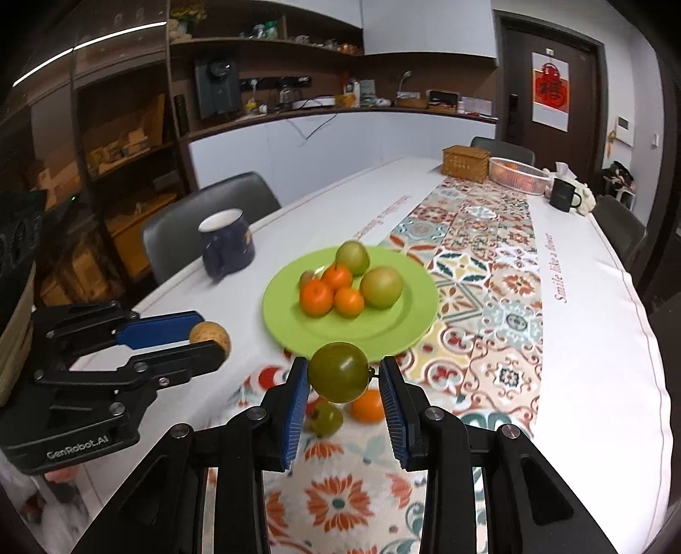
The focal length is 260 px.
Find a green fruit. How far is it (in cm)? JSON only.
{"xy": [339, 373], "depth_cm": 10.5}
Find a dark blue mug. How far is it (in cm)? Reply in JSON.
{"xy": [228, 251], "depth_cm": 38.5}
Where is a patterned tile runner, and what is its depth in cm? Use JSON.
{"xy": [346, 497], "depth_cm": 16.2}
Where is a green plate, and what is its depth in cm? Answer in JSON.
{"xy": [381, 333], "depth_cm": 28.6}
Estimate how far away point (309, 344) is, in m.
0.271
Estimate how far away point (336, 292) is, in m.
0.312
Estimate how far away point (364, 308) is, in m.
0.322
